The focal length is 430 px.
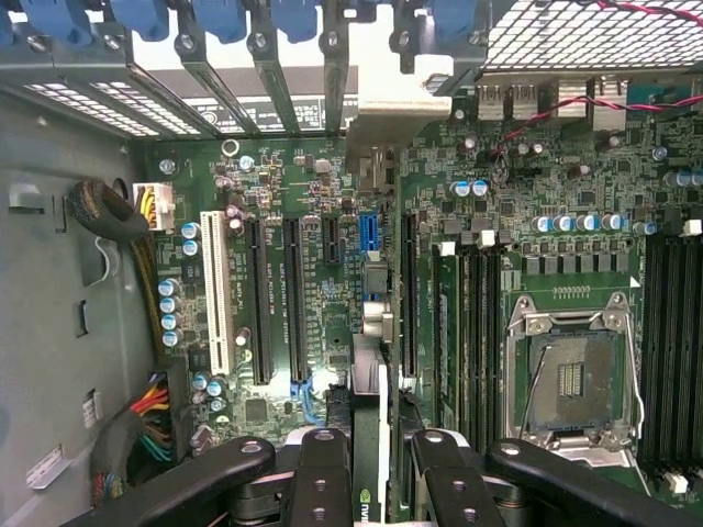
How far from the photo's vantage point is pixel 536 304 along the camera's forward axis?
0.246 metres

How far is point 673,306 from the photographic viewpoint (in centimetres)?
24.8

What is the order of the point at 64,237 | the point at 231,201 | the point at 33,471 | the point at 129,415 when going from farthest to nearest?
the point at 231,201, the point at 129,415, the point at 64,237, the point at 33,471

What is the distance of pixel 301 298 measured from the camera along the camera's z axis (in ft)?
0.782

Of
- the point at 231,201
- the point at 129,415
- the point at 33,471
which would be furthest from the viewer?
the point at 231,201

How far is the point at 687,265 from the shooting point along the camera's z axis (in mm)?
245

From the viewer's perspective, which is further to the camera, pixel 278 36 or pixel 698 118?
pixel 698 118

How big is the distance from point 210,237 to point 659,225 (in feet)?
0.817

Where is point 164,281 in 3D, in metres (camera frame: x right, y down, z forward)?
(-0.099, 0.007, 0.229)

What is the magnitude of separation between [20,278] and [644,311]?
11.89 inches

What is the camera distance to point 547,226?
239mm

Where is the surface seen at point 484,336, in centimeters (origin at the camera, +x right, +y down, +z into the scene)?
(7.6, 3.8, 24.5)

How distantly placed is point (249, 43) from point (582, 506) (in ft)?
0.452

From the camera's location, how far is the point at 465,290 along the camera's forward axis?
9.47 inches

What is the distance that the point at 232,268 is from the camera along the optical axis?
23.5 centimetres

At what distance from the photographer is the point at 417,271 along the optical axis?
0.786 ft

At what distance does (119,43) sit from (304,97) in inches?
2.55

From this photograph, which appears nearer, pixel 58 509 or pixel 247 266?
pixel 58 509

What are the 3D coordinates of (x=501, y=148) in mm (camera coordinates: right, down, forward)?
(75, -60, 214)

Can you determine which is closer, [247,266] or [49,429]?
[49,429]

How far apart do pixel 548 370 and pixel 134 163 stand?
256mm

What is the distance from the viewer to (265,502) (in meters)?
0.091
